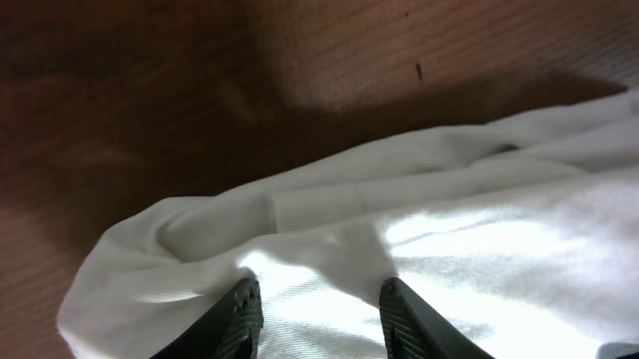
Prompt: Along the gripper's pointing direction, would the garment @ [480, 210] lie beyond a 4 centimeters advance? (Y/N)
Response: N

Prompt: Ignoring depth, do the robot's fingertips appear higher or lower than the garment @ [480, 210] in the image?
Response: lower

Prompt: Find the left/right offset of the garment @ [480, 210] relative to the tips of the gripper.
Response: right 2.1 inches

